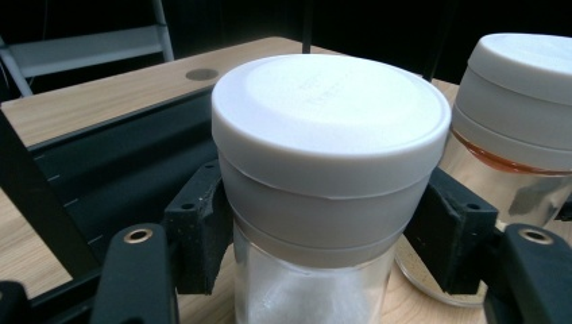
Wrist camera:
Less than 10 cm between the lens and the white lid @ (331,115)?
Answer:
Yes.
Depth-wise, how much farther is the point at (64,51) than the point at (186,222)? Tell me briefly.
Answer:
Approximately 126.4 cm.
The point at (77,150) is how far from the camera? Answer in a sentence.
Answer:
The camera is 23.4 cm from the point at (77,150).
